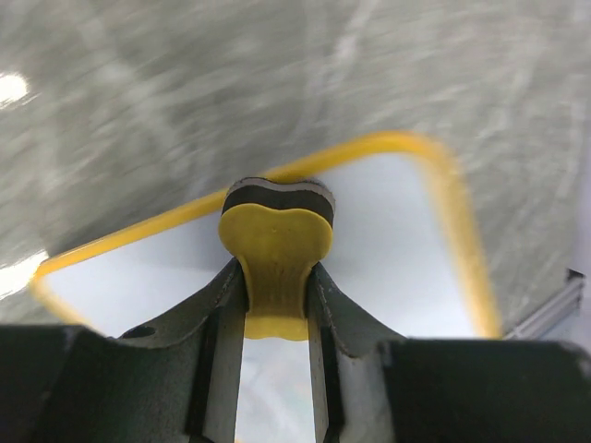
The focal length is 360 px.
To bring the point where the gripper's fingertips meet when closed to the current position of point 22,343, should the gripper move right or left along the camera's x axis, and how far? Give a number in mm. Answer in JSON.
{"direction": "left", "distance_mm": 19}

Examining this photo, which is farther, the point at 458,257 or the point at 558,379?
the point at 458,257

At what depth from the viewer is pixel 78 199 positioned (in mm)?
203

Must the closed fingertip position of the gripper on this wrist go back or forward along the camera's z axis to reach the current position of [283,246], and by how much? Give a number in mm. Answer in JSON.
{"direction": "back", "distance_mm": 32}

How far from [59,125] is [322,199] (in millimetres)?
155

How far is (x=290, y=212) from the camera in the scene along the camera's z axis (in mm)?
113

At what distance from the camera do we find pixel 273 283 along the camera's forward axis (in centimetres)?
12.7

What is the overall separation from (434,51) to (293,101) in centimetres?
13.8

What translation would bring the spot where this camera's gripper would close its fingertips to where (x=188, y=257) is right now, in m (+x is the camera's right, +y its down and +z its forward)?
(-0.038, -0.004, 0.003)

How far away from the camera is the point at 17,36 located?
0.169 metres

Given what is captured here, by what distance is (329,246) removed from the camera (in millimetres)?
118

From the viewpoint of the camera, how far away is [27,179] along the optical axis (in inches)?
7.40

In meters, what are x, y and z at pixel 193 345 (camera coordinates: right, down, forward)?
(-0.019, 0.023, 0.068)

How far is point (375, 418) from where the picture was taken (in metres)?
0.040

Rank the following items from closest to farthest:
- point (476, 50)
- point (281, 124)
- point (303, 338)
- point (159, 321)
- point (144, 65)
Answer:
point (159, 321) < point (303, 338) < point (144, 65) < point (281, 124) < point (476, 50)

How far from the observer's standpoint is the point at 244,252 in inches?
4.71

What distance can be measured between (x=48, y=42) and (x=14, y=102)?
3.4 centimetres

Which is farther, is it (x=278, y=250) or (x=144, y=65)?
(x=144, y=65)

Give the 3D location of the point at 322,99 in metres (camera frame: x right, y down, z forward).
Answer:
(0.021, -0.089, 0.259)

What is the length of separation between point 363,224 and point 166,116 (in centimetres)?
13.9

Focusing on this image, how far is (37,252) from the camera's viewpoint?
0.201m

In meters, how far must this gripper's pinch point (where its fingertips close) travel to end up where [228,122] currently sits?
0.121

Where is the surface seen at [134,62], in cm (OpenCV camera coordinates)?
(-8.7, -8.8, 19.5)

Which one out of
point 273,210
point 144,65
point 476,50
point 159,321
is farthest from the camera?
point 476,50

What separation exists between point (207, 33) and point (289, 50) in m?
0.055

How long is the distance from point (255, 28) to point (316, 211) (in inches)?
6.30
